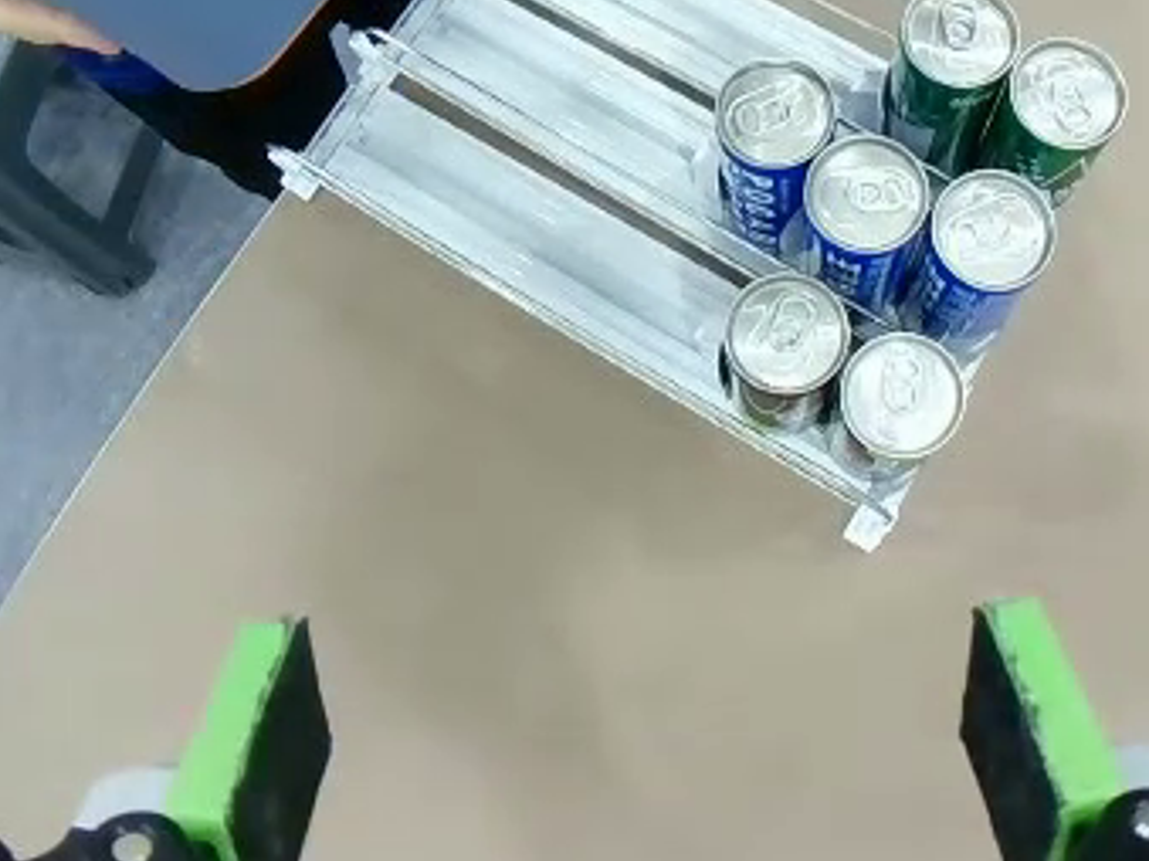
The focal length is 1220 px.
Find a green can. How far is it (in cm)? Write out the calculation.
Position in the image: (954, 38)
Endpoints: (896, 53), (996, 93)
Size in pixels = sqrt((996 - 896)**2 + (93 - 53)**2) = 108 px
Real size ~ 4.7 cm
Distance from the camera = focal length * real size / size in pixels = 1220 * 4.7 / 108 = 53.1 cm
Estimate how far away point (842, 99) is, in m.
0.650
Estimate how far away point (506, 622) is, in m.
0.598
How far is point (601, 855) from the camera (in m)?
0.560
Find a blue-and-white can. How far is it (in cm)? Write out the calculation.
Position in the image: (991, 235)
Endpoints: (931, 232), (1025, 285)
Size in pixels = sqrt((1025 - 931)**2 + (285 - 232)**2) = 108 px
Real size ~ 4.5 cm
Distance from the camera = focal length * real size / size in pixels = 1220 * 4.5 / 108 = 50.8 cm
